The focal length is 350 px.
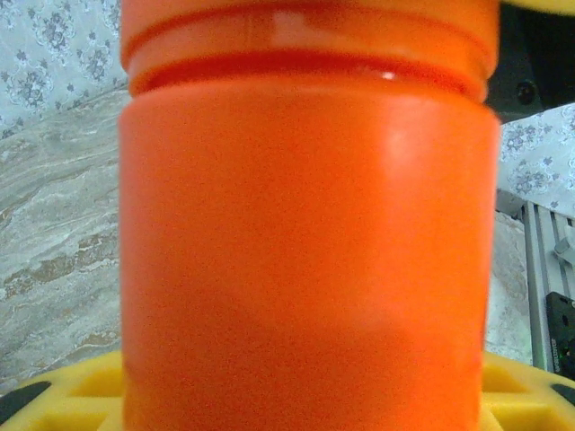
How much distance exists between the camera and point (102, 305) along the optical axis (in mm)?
335

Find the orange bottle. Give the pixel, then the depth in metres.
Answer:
[305, 251], 0.044 metres

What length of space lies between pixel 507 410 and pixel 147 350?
5.9 cm

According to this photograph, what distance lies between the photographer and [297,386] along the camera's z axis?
46 millimetres

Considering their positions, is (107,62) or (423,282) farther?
(107,62)

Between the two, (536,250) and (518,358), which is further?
(536,250)

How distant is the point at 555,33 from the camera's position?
0.267 ft

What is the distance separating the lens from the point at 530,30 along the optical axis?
84 millimetres

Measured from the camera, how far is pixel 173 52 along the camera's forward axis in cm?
4.9

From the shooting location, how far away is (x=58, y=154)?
46.0 centimetres

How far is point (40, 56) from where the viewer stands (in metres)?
0.482

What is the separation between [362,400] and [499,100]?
9.3 cm

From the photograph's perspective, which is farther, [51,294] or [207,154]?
[51,294]

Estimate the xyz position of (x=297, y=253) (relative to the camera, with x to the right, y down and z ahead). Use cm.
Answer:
(0.1, 0.5, 4.4)

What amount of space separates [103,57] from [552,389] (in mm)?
690

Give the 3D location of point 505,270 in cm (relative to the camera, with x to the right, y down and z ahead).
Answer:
(29.9, 7.7, 49.0)

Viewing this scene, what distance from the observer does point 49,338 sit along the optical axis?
0.305 meters

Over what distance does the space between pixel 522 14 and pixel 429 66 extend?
0.061m
